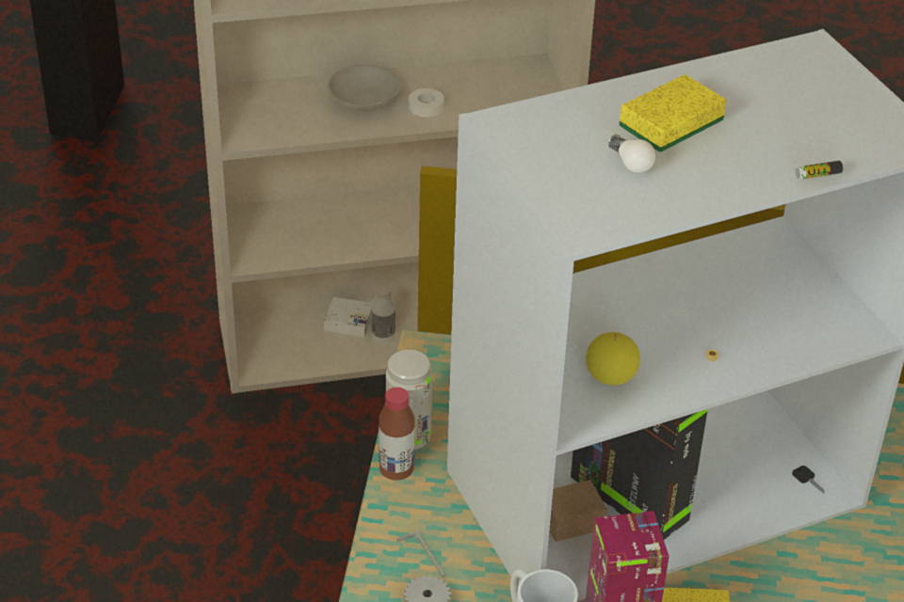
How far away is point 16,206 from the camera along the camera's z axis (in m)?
3.934

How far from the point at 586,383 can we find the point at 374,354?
1539 mm

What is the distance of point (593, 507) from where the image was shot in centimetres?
225.0

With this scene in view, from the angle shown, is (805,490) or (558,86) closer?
(805,490)

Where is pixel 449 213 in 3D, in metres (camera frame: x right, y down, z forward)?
(-0.004, -0.133, 2.716)

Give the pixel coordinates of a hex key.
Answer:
[425, 547]

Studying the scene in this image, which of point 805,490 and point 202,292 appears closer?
point 805,490

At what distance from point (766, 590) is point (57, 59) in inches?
93.42

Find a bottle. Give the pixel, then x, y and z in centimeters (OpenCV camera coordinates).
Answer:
(396,435), at (-7.1, 17.4, 228.6)

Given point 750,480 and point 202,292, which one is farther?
point 202,292

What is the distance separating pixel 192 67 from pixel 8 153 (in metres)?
0.533

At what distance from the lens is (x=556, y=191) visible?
1.878 metres

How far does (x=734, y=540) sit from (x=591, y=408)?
35.6cm

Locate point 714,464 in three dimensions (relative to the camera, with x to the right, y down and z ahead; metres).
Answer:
(0.350, 0.218, 2.368)

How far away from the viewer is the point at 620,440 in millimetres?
2221

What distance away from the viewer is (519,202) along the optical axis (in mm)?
1880

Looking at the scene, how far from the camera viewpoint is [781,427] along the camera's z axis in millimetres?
2424

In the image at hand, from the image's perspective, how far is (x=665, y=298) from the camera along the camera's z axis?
218.7 centimetres

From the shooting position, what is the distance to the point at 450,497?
2320 millimetres
